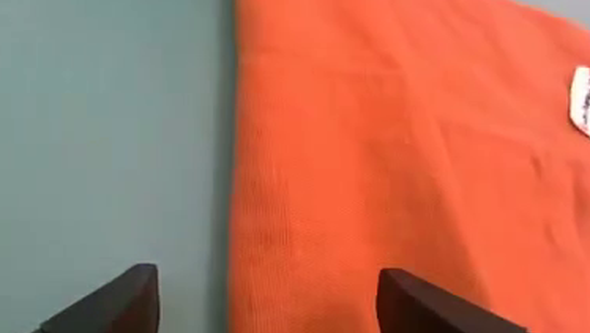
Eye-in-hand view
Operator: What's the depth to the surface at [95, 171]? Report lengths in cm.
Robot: 12.6
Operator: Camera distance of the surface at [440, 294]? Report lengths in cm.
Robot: 9.2
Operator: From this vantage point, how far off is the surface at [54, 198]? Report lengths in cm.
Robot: 11.6
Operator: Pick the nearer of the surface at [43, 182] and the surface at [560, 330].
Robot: surface at [43, 182]
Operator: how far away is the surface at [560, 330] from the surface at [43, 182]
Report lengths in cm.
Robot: 16.8
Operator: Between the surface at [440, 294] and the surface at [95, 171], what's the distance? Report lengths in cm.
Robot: 8.6
